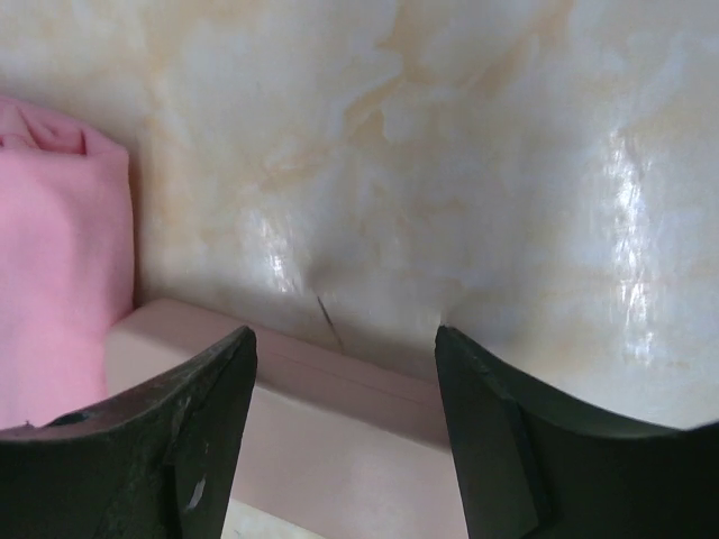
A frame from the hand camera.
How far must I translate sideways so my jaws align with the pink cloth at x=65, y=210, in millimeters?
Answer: 90 left
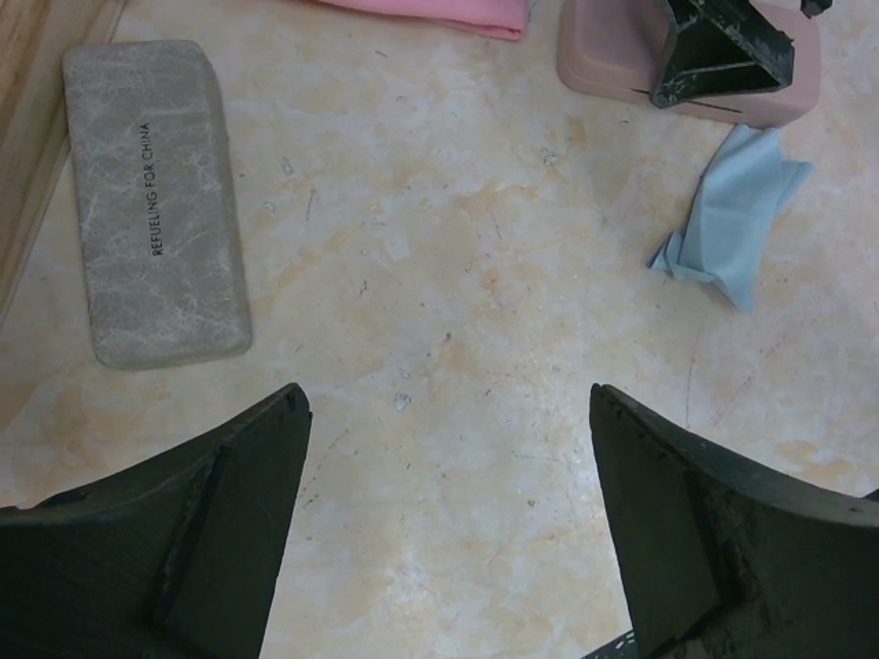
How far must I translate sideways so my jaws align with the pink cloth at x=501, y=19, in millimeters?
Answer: 29 right
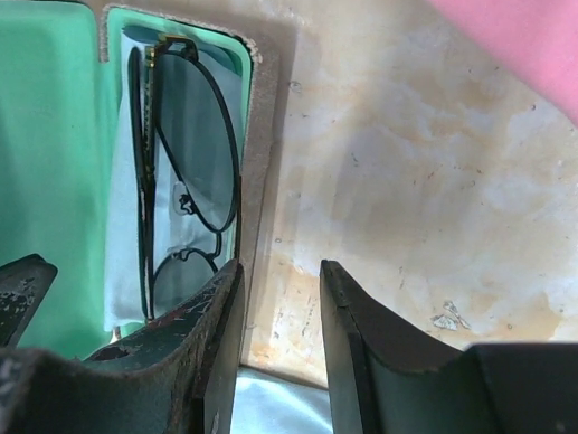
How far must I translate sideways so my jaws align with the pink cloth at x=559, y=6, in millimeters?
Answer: 59 right
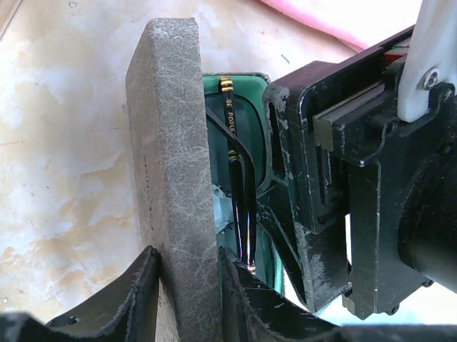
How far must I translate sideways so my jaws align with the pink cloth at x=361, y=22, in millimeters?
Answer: 103 right
